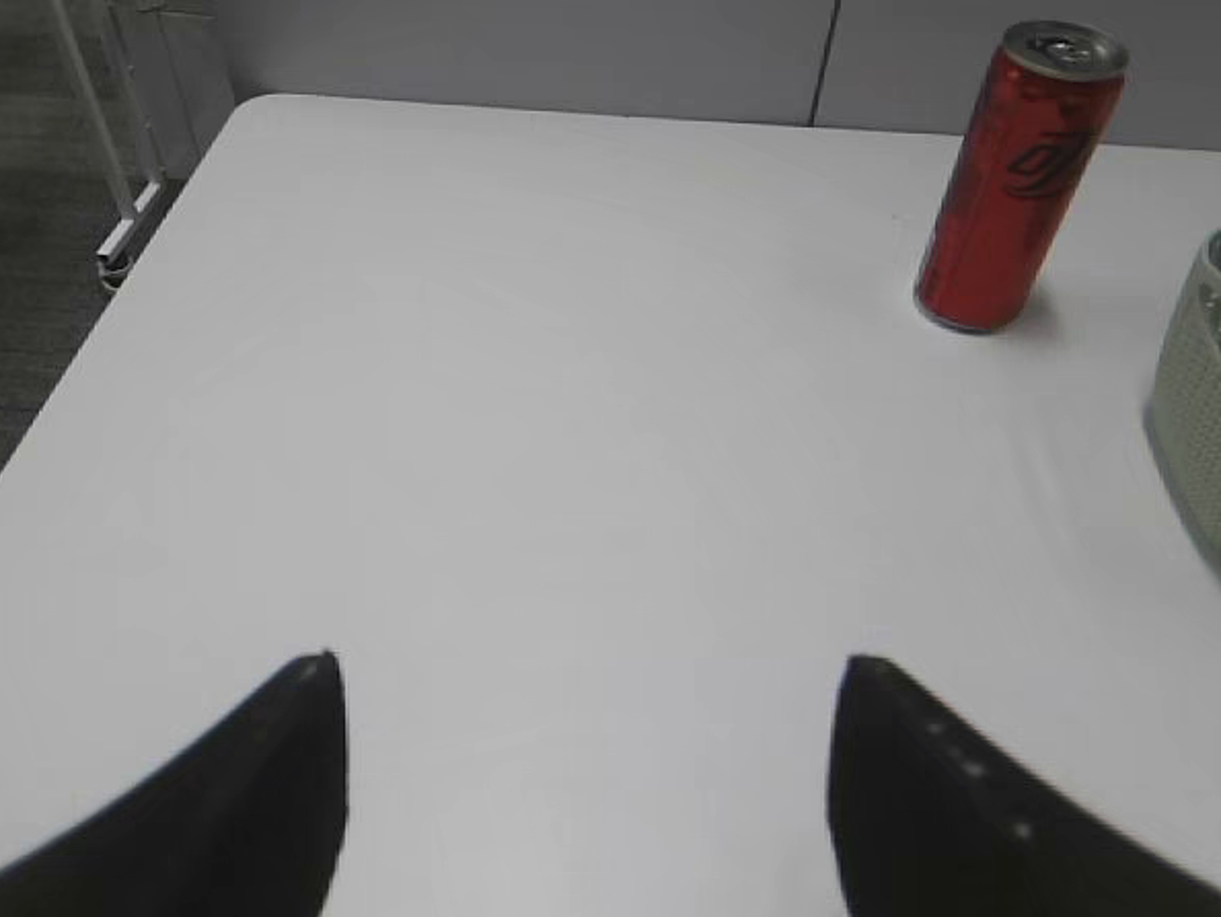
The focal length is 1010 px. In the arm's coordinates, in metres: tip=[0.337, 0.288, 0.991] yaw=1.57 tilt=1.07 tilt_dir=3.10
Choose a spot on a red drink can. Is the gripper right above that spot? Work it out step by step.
Red drink can: pixel (1053, 81)
Where the gripper would land: below the image
Offset right in the image ≈ 0.208 m
Offset up in the image ≈ 0.352 m
Image right, in the arm's axes = (cos(yaw), sin(yaw)) = (cos(1.57), sin(1.57)) = (0.001, 1.000)
Image up, in the arm's axes = (-sin(yaw), cos(yaw)) = (-1.000, 0.001)
Move = offset right × image right + offset up × image up = 0.208 × (0.001, 1.000) + 0.352 × (-1.000, 0.001) = (-0.352, 0.208) m
Goal = tip + move = (0.337, 0.288) + (-0.352, 0.208) = (-0.015, 0.496) m
Distance to move = √((-0.352)² + 0.208²) = 0.409 m
Lined up (within 0.02 m)? 0.409 ≥ 0.02, so no
